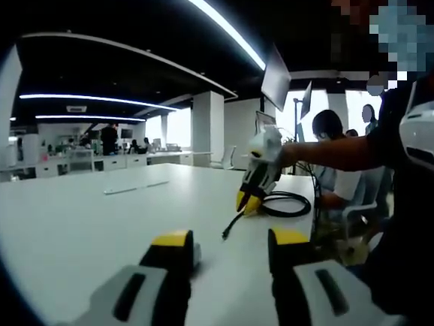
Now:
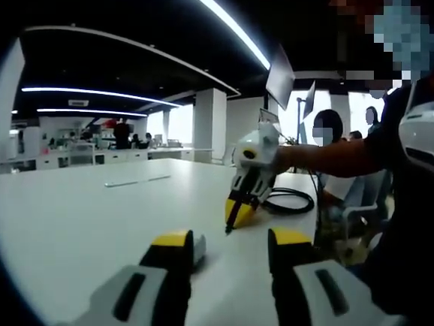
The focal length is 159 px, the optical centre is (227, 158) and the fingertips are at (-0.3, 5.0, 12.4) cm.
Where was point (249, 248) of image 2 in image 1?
[248, 249]
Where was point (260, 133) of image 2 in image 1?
[264, 135]
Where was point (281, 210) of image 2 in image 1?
[278, 214]
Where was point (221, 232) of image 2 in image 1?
[218, 237]
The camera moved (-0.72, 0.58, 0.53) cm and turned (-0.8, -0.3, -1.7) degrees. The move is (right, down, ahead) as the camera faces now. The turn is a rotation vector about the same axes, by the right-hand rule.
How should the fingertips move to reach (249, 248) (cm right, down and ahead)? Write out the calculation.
In image 1: (248, 249)
Lens distortion: too large to triangulate
Depth by eye ≈ 20.6 cm
Right of the camera ≈ 3.2 cm
Down from the camera ≈ 13.2 cm
Offset = (right, down, depth) - fingertips = (3.2, 13.2, 20.6) - (-0.3, 5.0, 12.4) = (3.5, 8.2, 8.2) cm
Would the fingertips close on that exact spot? no
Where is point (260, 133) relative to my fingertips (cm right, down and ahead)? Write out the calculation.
In image 1: (264, 135)
Lens distortion: small
Corrected for the turn = (264, 135) rotated by (0.8, 0.3, 1.7) degrees = (266, 134)
Shift in x = 266 - 260 = 6 px, too small to triangulate
Depth by eye ≈ 29.6 cm
Right of the camera = (x - centre x) * depth / focal length = (260 - 227) * 29.6 / 159 = 6.1 cm
Down from the camera = (y - centre y) * depth / focal length = (133 - 158) * 29.6 / 159 = -4.7 cm
Offset = (right, down, depth) - fingertips = (6.1, -4.7, 29.6) - (-0.3, 5.0, 12.4) = (6.4, -9.7, 17.2) cm
Would the fingertips close on that exact spot? no
